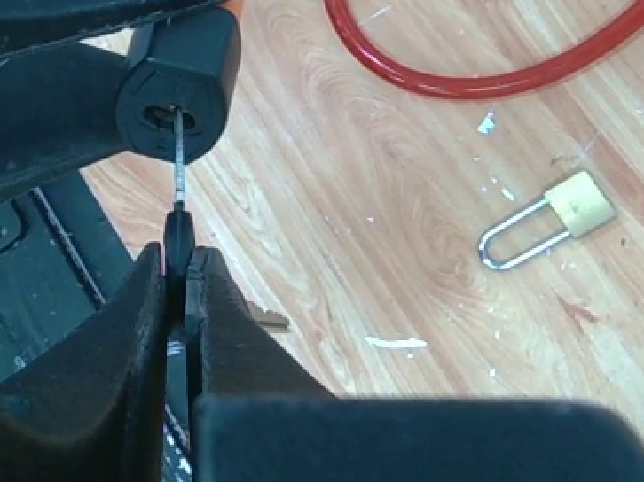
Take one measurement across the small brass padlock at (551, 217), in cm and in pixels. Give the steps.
True size ≈ 7.3 cm
Opposite edges: (479, 254), (602, 192)
Apparent size = sqrt((602 - 479)^2 + (254 - 192)^2) = 138 px
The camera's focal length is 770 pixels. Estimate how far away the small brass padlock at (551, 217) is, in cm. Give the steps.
Distance from the camera = focal length * true size / apparent size = 770 * 7.3 / 138 = 40.7 cm
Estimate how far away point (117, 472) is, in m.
0.060
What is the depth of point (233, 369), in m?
0.086
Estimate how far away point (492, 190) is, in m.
0.437
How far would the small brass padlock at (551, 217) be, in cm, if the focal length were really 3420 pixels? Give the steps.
Distance from the camera = focal length * true size / apparent size = 3420 * 7.3 / 138 = 180.9 cm
